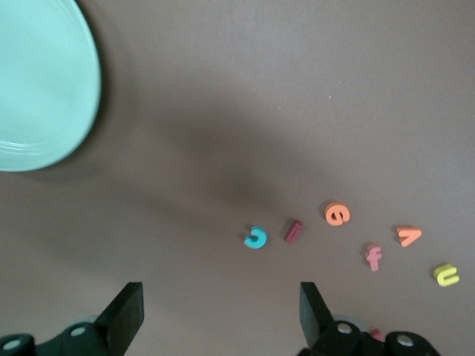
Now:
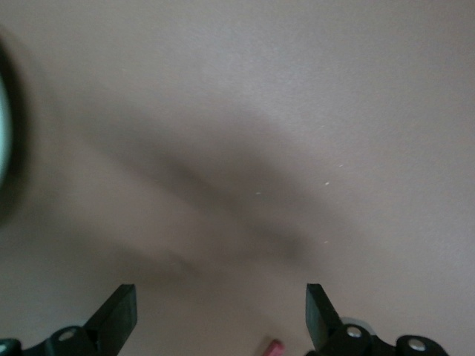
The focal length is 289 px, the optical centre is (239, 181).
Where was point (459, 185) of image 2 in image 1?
[429, 91]
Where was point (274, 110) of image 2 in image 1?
[289, 42]
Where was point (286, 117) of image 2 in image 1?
[297, 47]
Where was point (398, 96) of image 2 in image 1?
[382, 24]
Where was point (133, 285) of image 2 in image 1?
on the gripper
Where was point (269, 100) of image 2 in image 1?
[285, 34]
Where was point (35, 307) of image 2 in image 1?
[121, 207]
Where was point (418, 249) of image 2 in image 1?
[398, 143]
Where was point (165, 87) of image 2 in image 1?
[207, 30]
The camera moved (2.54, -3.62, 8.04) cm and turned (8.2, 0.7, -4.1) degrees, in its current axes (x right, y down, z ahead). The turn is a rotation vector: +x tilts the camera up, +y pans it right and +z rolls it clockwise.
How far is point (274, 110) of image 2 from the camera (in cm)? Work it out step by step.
Same point in image 1: (289, 42)
Lens distortion: small
Corrected for the turn = (289, 42) rotated by (-8.2, -0.7, 4.1) degrees = (291, 94)
Parallax in x = 291 − 274 = 17 px
Pixels from centre = 291 − 239 = 52 px
Depth = (focal length × move right − pixels from centre × move ahead) ÷ parallax = (289 × 2.54 − 52 × 8.04) ÷ 17 = (734.06 − 418.08) ÷ 17 = 315.98 ÷ 17 = 18.6 cm
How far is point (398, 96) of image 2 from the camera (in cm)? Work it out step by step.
Same point in image 1: (382, 24)
Lens distortion: small
Corrected for the turn = (382, 24) rotated by (-8.2, -0.7, 4.1) degrees = (378, 84)
Parallax in x = 378 − 398 = -20 px
Pixels from centre = 378 − 239 = 139 px
Depth = (focal length × move right − pixels from centre × move ahead) ÷ parallax = (289 × 2.54 − 139 × 8.04) ÷ (-20) = (734.06 − 1117.56) ÷ (-20) = -383.5 ÷ (-20) = 19.2 cm
